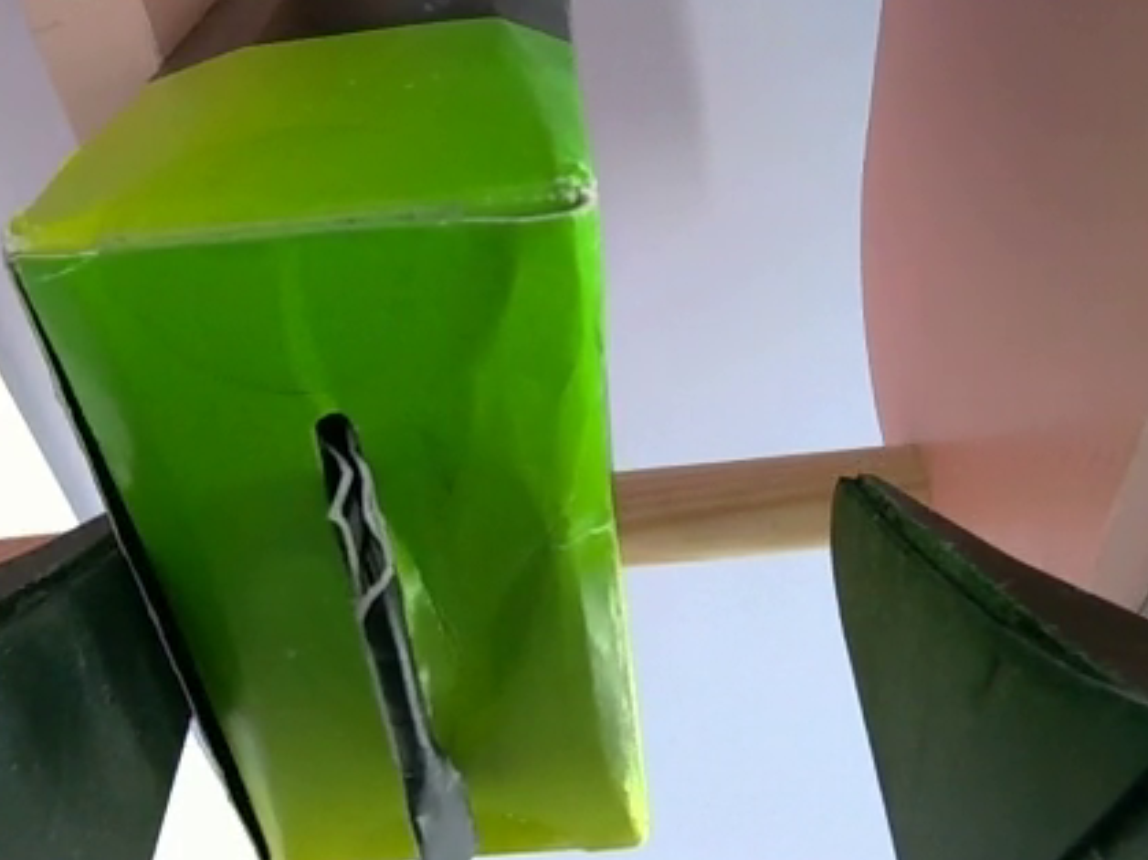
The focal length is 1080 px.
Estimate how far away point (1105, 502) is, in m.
0.217
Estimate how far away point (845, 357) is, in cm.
48.1
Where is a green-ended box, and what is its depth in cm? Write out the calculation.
Position in the image: (338, 215)
Edges: (74, 407), (600, 356)
Size in pixels = sqrt((600 - 74)^2 + (407 - 356)^2) = 528 px
Real size: about 4.5 cm
Distance = focal length * real size / size in pixels = 1080 * 4.5 / 528 = 9.2 cm
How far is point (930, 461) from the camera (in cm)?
32.5
